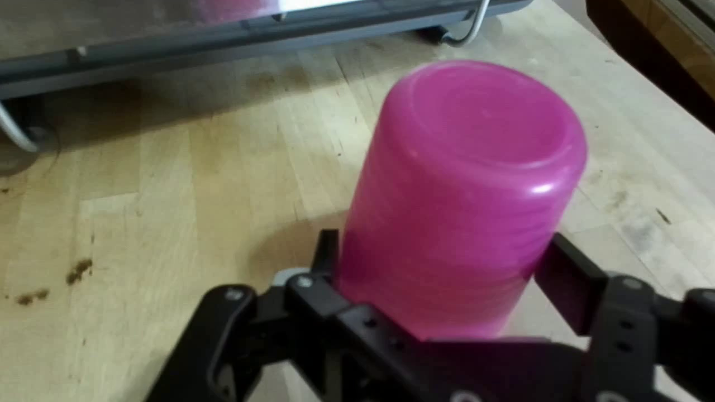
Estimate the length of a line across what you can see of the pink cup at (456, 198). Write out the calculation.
Physical size ≈ 6.0 cm
Edge pixels: (367, 156), (548, 243)
Apparent size = √((548 − 367)² + (243 − 156)²) = 201 px
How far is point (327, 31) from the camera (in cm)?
21.8
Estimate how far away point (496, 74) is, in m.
0.13
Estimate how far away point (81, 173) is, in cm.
19.3
